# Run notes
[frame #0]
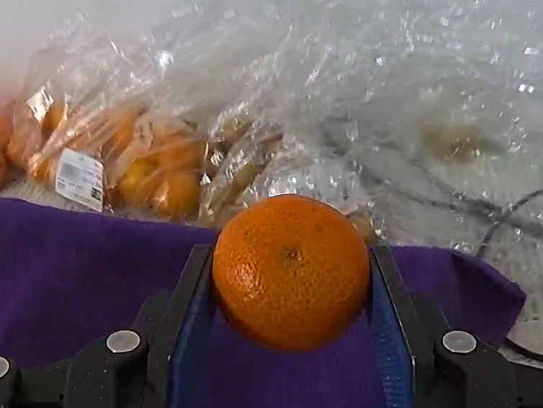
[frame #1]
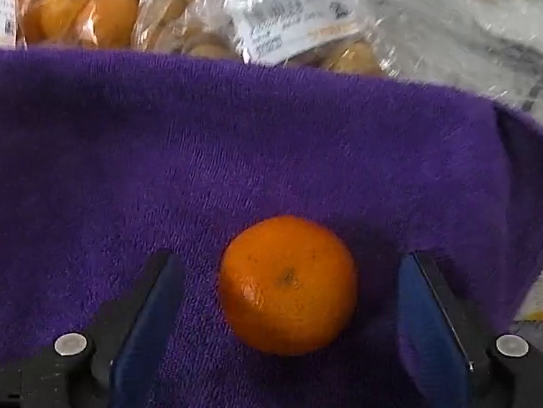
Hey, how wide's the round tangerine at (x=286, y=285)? 39 millimeters
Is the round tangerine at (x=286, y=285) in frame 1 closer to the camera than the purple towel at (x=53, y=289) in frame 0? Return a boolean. true
